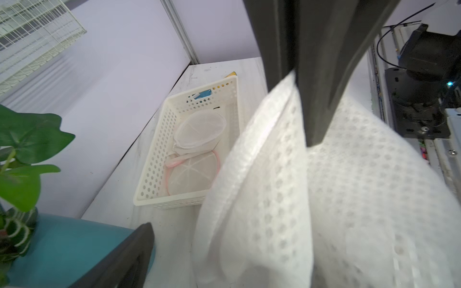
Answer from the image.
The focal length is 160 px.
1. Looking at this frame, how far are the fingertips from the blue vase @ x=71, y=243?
That's about 26.3 centimetres.
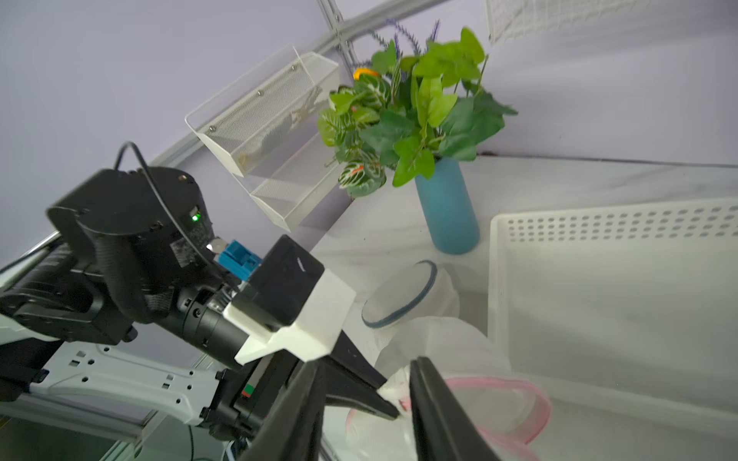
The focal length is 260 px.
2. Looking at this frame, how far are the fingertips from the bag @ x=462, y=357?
That's about 12.9 centimetres.
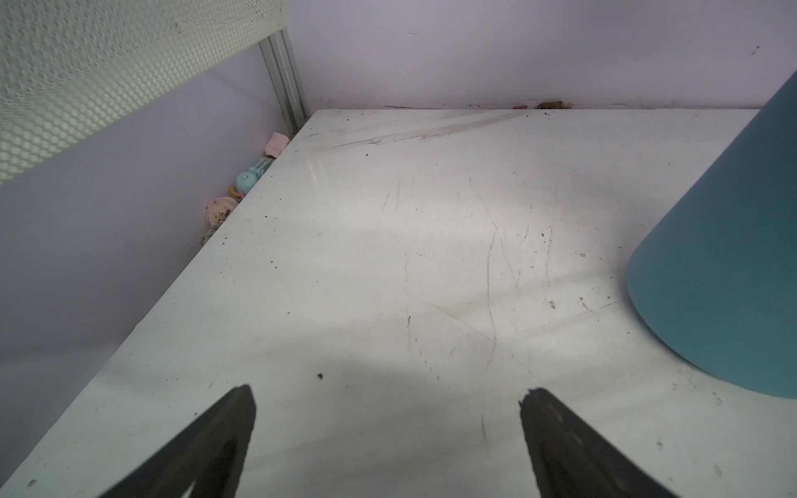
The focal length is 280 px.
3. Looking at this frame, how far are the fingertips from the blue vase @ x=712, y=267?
That's about 14.9 centimetres.
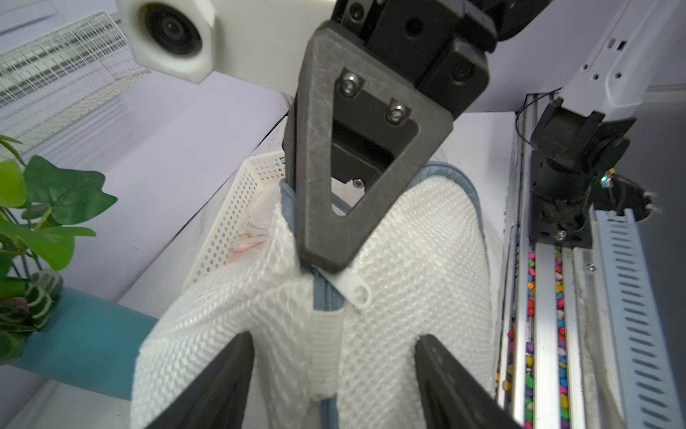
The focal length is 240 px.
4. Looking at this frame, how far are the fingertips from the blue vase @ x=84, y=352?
That's about 33.8 centimetres.
